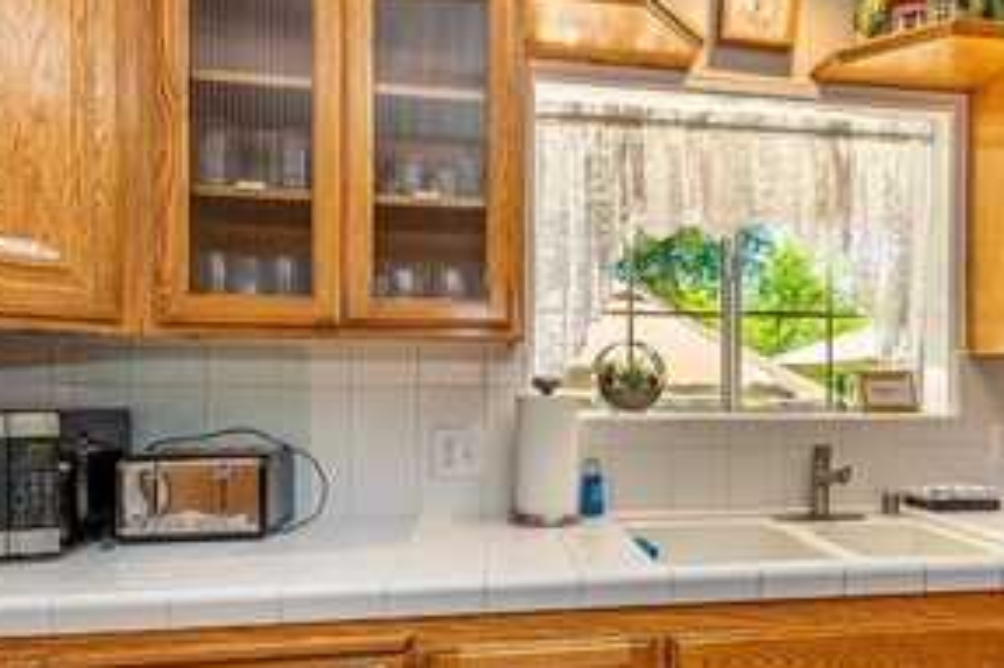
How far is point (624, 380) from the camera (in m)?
2.17
